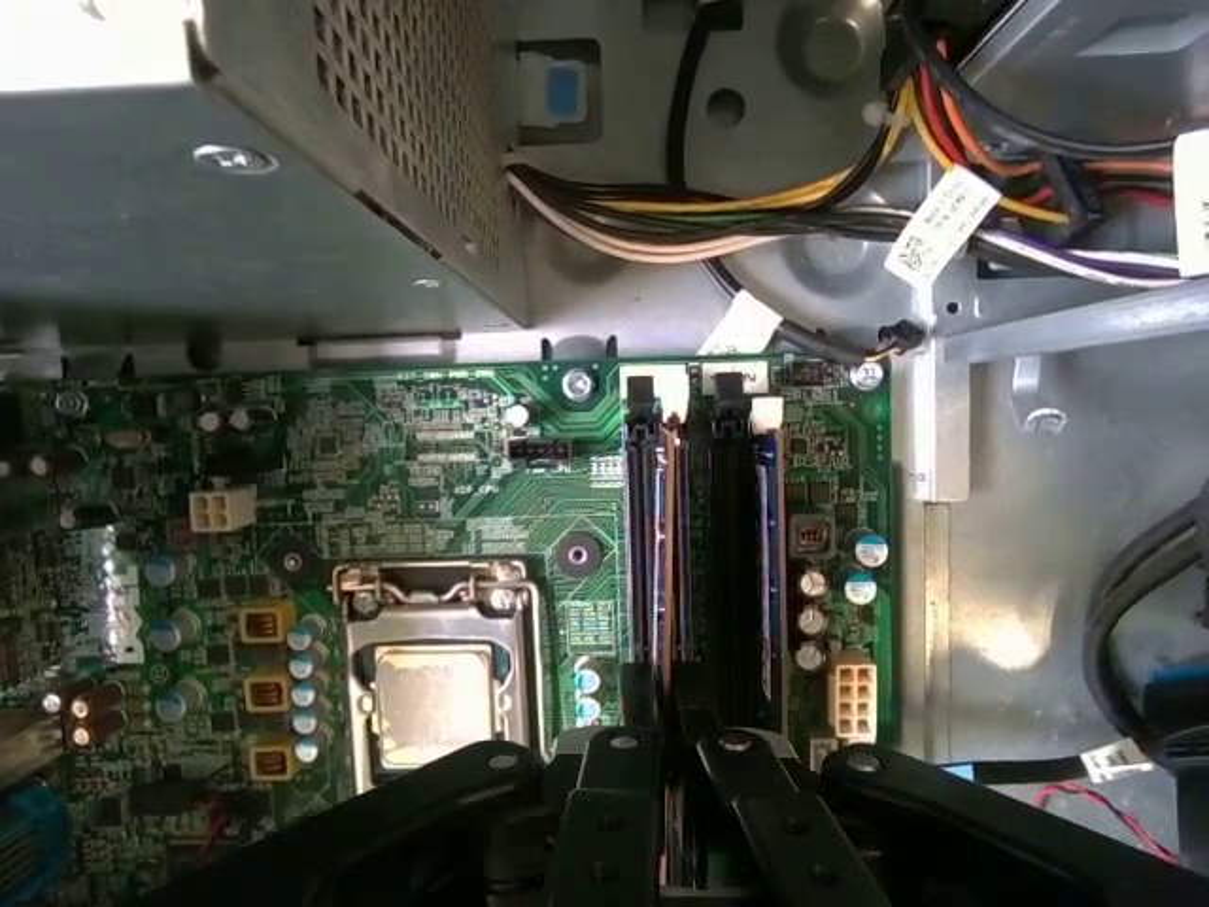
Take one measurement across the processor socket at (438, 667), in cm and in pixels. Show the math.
True size ≈ 4.9 cm
Edges: (349, 678), (536, 656)
Size in pixels = √((536 − 349)² + (678 − 656)²) = 188 px
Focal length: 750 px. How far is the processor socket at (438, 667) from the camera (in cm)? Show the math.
Depth = focal length × true size / size in pixels = 750 × 4.9 / 188 = 19.5 cm
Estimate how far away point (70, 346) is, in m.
0.194
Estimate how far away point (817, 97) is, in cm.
19.2
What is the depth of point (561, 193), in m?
0.173
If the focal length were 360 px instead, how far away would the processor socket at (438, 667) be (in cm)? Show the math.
Depth = focal length × true size / size in pixels = 360 × 4.9 / 188 = 9.4 cm
